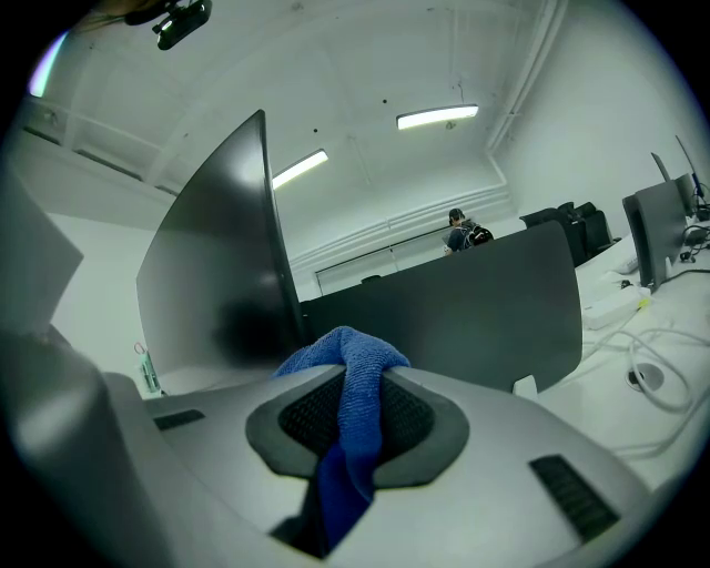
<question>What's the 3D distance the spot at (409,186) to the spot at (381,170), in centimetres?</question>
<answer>65.0 cm</answer>
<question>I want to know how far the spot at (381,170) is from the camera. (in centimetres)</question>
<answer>285.4 cm</answer>
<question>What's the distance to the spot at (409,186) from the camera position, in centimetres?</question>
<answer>279.6 cm</answer>
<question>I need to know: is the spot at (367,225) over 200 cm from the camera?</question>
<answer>yes</answer>
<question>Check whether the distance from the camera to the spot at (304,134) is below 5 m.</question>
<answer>yes</answer>
